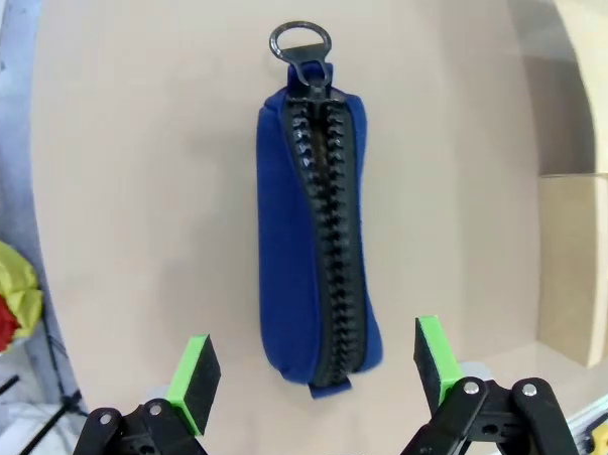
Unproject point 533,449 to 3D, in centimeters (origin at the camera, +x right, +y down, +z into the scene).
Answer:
(5.9, 5.7, 6.8)

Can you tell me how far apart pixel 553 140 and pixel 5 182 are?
5.285 ft

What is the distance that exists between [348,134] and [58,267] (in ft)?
0.890

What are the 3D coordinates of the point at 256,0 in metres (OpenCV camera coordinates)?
(-0.042, -0.198, 0.275)

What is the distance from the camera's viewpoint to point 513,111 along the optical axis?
1.015 ft

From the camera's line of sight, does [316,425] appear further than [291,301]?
Yes

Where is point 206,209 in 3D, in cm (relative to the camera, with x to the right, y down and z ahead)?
(-7.9, -1.4, 28.7)

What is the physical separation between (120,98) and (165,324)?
198 millimetres

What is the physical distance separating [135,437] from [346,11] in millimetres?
332

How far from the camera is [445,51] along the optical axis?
11.68 inches

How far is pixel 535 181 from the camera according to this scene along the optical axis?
31.8 centimetres

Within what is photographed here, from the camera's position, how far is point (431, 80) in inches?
11.72

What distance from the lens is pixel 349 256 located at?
197 millimetres

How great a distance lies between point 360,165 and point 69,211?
247 millimetres

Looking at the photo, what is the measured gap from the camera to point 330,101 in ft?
0.670

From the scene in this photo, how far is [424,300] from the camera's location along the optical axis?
316 millimetres

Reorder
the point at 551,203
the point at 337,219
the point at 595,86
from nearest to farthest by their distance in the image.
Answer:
the point at 337,219 < the point at 595,86 < the point at 551,203

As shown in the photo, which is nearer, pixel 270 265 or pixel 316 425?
pixel 270 265

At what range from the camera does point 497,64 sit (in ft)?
0.995

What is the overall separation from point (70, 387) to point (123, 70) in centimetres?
137.9

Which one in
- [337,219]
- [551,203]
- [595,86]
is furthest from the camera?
[551,203]

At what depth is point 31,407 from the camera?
118.1 cm

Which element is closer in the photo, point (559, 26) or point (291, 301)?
point (291, 301)
